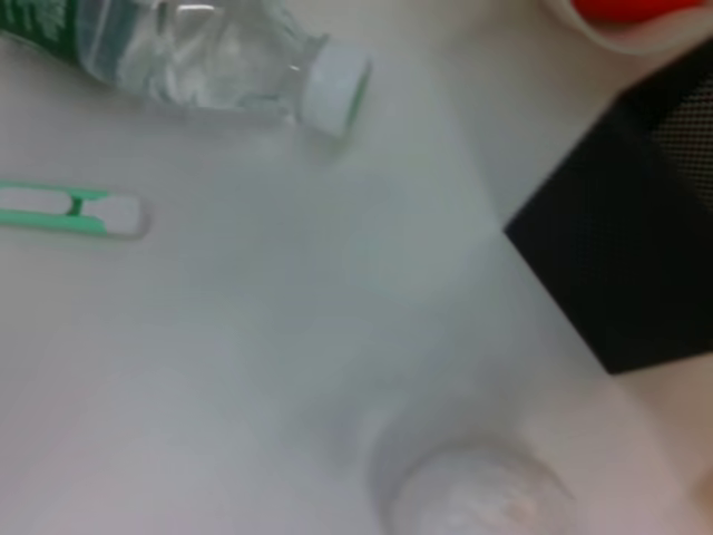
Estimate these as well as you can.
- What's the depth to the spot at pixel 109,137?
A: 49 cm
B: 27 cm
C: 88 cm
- B
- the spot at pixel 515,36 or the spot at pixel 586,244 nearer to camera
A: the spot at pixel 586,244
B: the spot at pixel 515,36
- A
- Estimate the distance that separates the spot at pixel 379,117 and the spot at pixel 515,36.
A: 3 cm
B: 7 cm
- B
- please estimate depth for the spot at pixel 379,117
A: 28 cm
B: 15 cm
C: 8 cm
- A
